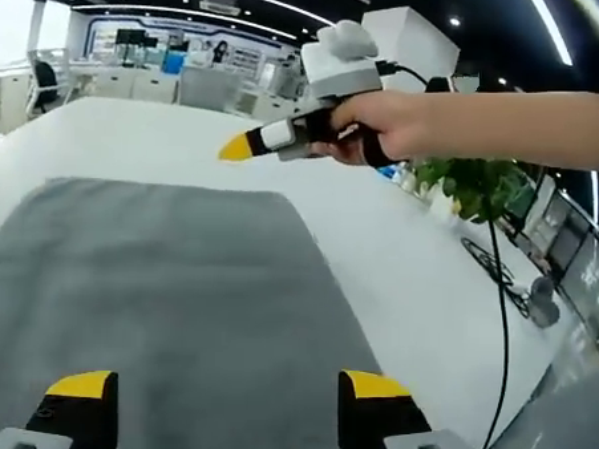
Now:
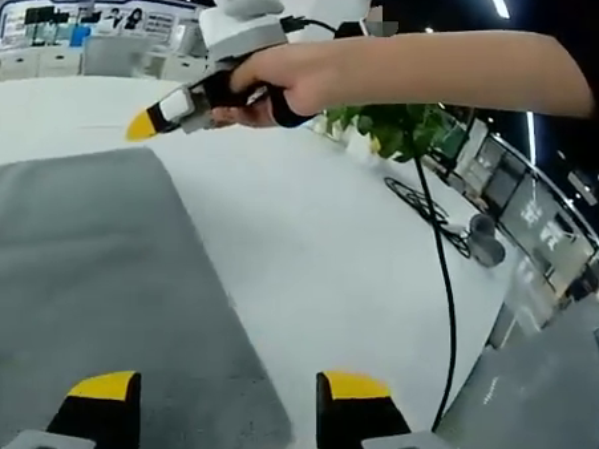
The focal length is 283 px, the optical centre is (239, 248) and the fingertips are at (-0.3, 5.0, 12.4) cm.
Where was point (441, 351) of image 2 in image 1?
[491, 398]
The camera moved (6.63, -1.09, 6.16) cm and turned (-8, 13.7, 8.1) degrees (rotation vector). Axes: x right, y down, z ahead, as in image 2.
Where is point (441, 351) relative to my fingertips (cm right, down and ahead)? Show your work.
Same point in image 1: (491, 398)
Lens distortion: too large to triangulate
Depth by eye ≈ 24.2 cm
Right of the camera ≈ 23.0 cm
Down from the camera ≈ 11.7 cm
Offset = (right, down, depth) - fingertips = (23.0, 11.7, 24.2) - (-0.3, 5.0, 12.4) = (23.3, 6.7, 11.8) cm
If I closed now, would that point be between the fingertips? no
